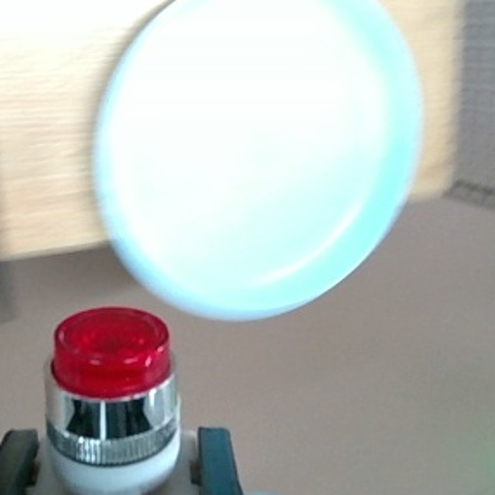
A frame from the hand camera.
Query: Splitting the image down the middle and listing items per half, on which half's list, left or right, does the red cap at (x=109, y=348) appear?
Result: Left.
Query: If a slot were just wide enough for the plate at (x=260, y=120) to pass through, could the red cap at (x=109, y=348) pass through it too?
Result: Yes.
